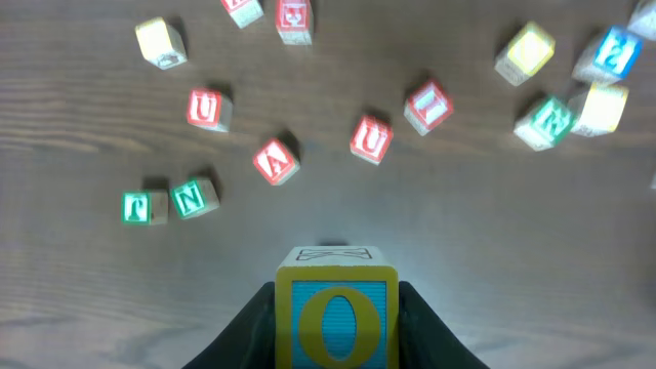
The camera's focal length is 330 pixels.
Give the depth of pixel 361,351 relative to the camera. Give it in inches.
2.9 inches
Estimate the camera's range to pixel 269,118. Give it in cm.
33.5 centimeters
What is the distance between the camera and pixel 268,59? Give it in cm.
33.6 centimeters
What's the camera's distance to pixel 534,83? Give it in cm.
31.1 centimeters
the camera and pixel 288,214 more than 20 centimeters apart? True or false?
true
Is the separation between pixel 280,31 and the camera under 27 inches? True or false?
true
